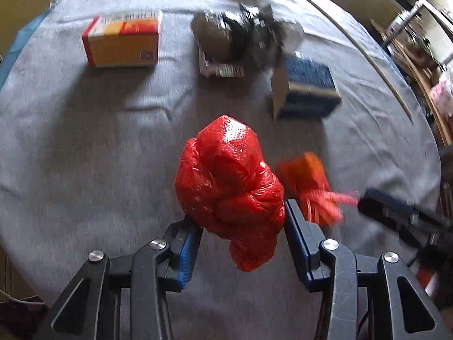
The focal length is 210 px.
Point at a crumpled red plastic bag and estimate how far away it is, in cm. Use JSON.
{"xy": [230, 186], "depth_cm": 8.9}
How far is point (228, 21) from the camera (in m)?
0.182
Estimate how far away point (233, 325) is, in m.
0.126
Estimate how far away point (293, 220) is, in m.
0.097
